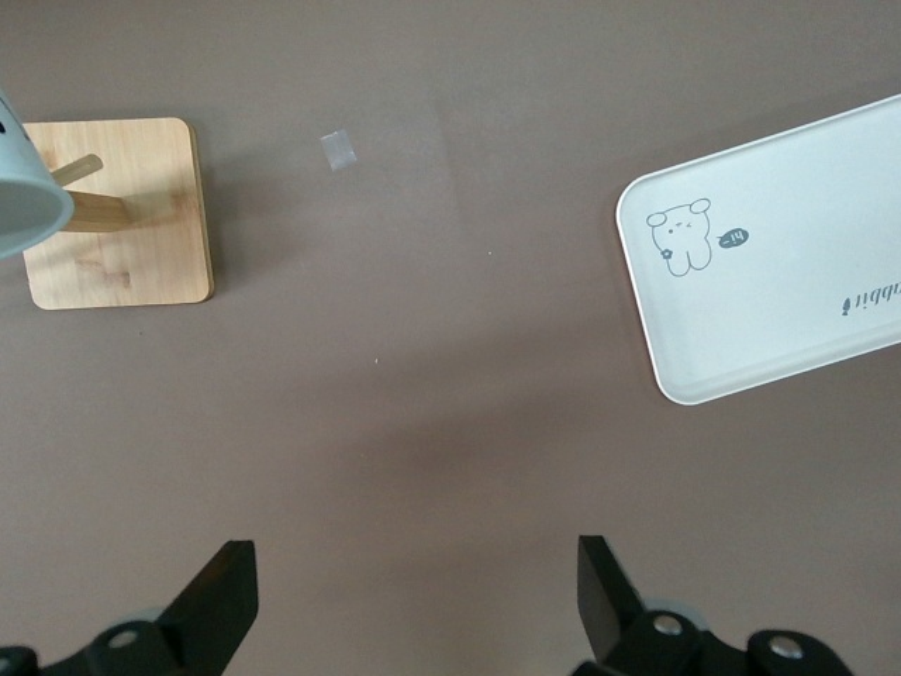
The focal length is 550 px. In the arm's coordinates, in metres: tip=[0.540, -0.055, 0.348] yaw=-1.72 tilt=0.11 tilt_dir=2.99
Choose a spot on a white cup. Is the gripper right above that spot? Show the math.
White cup: pixel (35, 207)
Where the gripper would land: (443, 336)
Error right in the image ≈ -0.195 m
Error up in the image ≈ 0.111 m
Image right, in the arm's axes = (cos(yaw), sin(yaw)) = (cos(-1.72), sin(-1.72)) = (-0.149, -0.989)
Image up, in the arm's axes = (-sin(yaw), cos(yaw)) = (0.989, -0.149)
Move = error right · image right + error up · image up = -0.195 · (-0.149, -0.989) + 0.111 · (0.989, -0.149) = (0.139, 0.176) m
Target = tip + move = (0.540, -0.055) + (0.139, 0.176) = (0.679, 0.121) m
Length of the move = √(0.139² + 0.176²) = 0.224 m
Lined up (within 0.02 m)? 0.224 ≥ 0.02, so no
